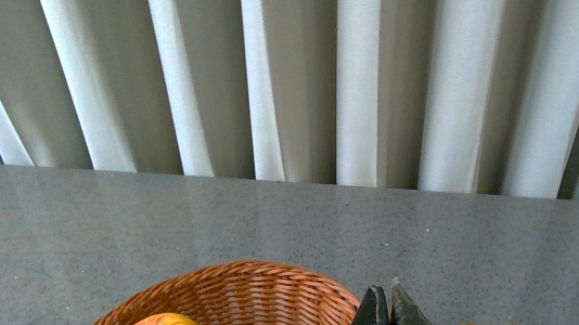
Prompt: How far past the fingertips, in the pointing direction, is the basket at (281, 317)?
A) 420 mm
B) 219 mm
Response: B) 219 mm

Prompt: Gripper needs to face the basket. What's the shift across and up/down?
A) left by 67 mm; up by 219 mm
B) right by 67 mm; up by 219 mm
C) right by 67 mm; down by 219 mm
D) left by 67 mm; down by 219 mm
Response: D) left by 67 mm; down by 219 mm

